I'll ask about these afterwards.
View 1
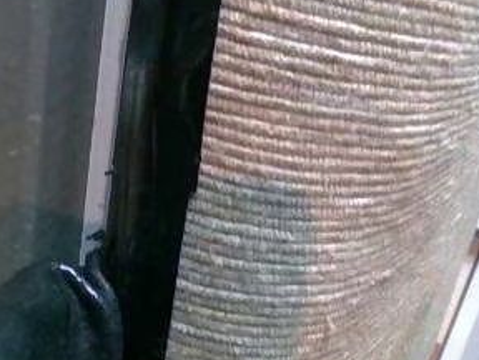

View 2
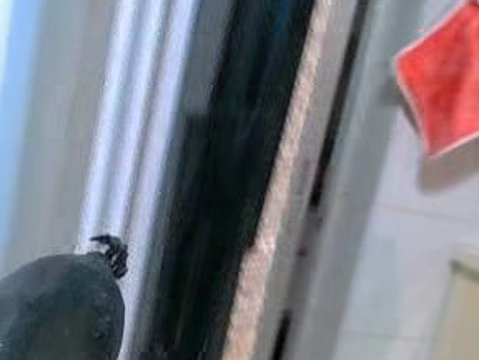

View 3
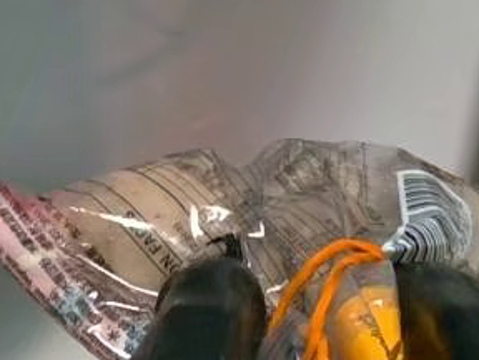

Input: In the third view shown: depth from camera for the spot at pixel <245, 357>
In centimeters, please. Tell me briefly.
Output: Around 7.6cm.
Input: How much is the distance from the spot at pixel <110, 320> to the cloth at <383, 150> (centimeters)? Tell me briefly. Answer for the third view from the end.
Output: Estimated: 4.4cm.
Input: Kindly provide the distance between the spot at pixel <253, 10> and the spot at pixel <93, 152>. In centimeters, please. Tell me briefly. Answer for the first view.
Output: Just about 2.8cm.
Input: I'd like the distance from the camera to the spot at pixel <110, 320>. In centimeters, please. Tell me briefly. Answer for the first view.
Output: Around 9.2cm.
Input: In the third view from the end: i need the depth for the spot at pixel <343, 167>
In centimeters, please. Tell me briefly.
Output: 9.3cm.
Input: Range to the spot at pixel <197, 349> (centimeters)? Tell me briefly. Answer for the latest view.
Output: Close to 7.0cm.
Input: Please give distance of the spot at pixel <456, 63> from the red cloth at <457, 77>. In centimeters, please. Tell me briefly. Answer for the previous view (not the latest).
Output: roughly 1.9cm
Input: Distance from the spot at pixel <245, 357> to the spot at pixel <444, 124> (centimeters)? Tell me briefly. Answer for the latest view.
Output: About 28.0cm.
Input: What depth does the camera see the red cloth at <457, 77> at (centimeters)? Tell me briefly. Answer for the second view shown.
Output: Roughly 94.8cm from the viewpoint.
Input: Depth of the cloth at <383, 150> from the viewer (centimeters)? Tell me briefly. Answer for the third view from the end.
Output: Close to 9.6cm.
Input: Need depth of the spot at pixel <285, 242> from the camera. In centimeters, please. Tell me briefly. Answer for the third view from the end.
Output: 9.5cm, roughly.
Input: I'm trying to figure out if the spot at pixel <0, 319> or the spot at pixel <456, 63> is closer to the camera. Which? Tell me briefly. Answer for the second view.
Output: That would be the spot at pixel <0, 319>.
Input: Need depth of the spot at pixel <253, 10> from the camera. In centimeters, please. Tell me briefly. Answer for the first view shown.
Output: 8.2cm from the camera.
